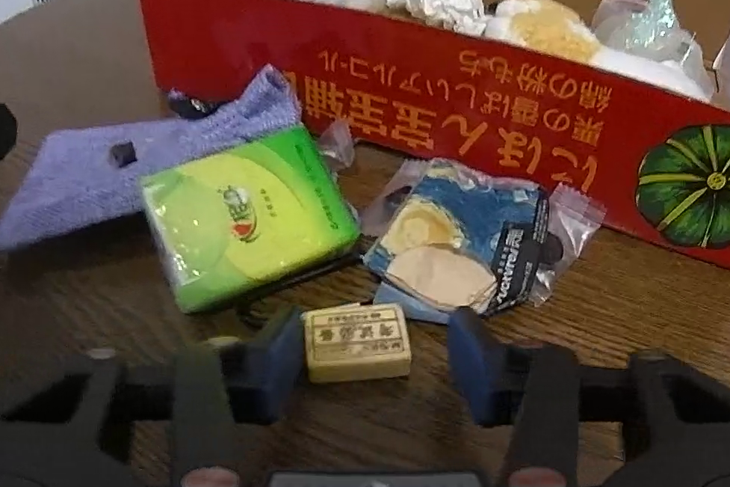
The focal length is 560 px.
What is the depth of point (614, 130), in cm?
19.3
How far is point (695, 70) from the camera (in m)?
0.26
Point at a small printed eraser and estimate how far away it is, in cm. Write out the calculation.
Pixel: (347, 341)
Edge pixels: (354, 306), (360, 380)
Size in pixels = √((360 − 354)² + (380 − 306)²) = 74 px
Real size ≈ 2.3 cm
Distance = focal length × real size / size in pixels = 560 × 2.3 / 74 = 17.4 cm
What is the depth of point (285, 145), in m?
0.20
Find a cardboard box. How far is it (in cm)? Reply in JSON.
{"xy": [709, 182], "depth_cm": 18.5}
